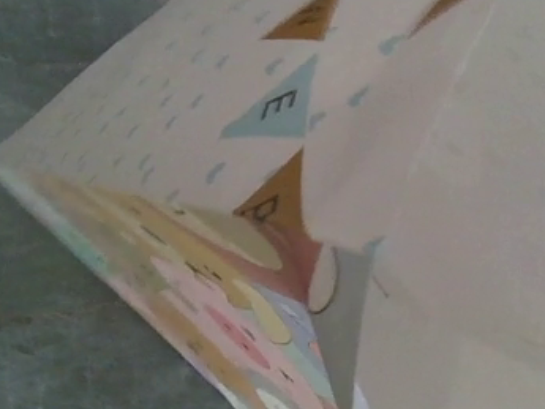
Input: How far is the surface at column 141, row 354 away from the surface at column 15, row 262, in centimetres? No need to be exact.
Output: 8 cm
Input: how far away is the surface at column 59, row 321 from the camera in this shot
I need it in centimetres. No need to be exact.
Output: 32 cm
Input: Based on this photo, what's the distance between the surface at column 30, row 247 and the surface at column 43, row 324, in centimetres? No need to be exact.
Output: 4 cm
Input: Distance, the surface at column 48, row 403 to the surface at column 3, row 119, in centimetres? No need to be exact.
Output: 14 cm
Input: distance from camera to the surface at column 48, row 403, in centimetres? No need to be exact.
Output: 31 cm
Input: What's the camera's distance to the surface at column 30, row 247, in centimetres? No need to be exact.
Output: 31 cm
